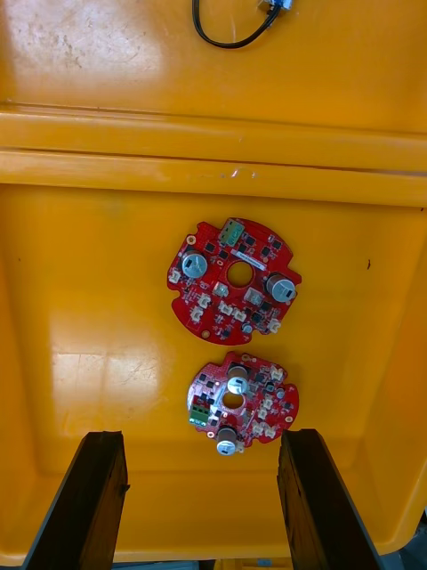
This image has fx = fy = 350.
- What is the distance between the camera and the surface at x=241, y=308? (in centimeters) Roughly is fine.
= 25
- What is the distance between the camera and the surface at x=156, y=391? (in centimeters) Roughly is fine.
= 29
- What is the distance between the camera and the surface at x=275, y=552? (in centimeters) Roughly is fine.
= 28
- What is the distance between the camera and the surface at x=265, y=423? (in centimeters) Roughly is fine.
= 29
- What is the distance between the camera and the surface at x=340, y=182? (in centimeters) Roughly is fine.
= 17
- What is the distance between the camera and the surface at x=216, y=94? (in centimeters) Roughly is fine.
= 21
